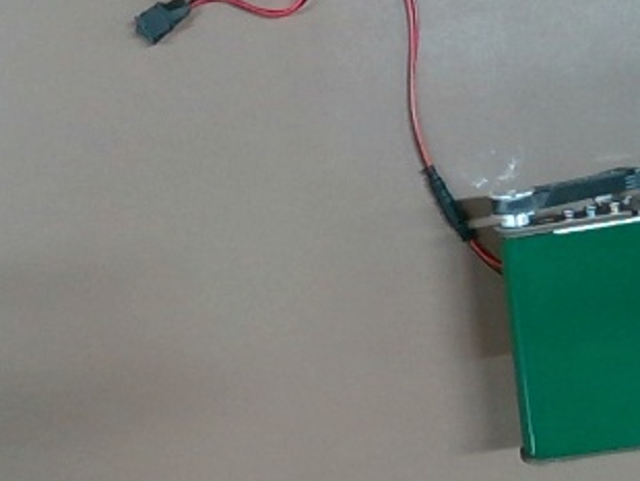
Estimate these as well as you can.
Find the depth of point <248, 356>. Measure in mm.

approx. 585 millimetres

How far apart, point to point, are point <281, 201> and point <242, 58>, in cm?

approx. 10.3 centimetres

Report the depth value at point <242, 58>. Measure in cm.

approx. 55.1 centimetres

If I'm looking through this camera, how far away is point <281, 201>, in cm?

approx. 56.9 centimetres

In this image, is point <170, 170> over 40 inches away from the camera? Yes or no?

no

